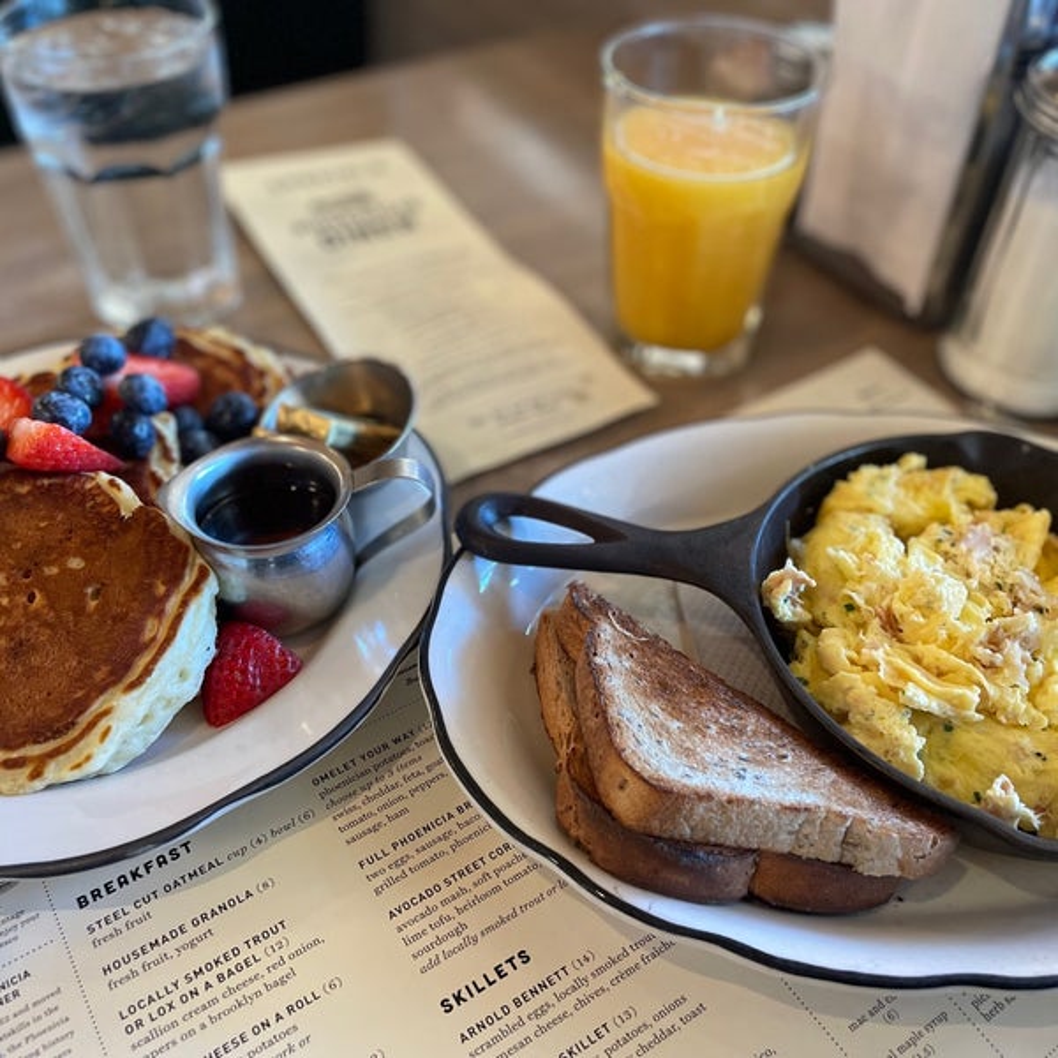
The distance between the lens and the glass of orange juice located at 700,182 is 53.9 cm.
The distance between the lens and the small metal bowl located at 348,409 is 51.5 cm.
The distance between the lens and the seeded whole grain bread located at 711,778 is 41.1 cm.
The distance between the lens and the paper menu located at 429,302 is 63.2 cm.
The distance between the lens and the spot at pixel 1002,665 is 43.3 cm.
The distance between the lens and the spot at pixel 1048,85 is 52.5 cm.
